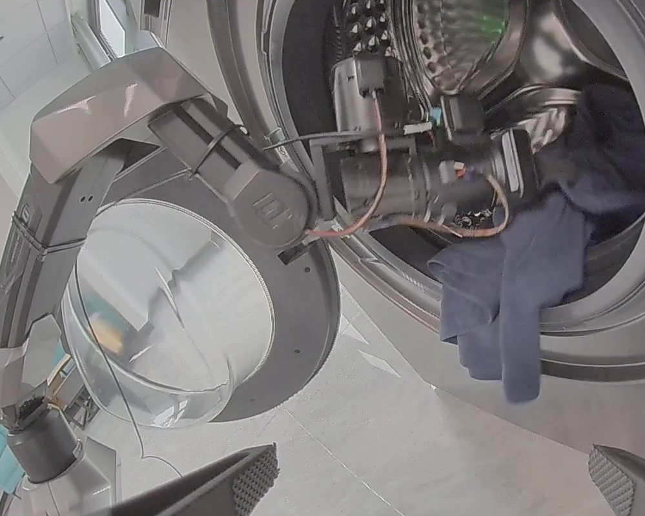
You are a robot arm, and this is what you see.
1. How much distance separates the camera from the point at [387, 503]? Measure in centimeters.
Somewhere near 50.3 cm.
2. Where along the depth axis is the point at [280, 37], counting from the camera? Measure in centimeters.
22.3 cm from the camera.
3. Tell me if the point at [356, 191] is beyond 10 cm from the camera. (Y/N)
Y
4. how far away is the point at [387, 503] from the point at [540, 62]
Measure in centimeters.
Estimated: 72.7 cm.
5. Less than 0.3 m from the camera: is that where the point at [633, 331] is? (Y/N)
Y
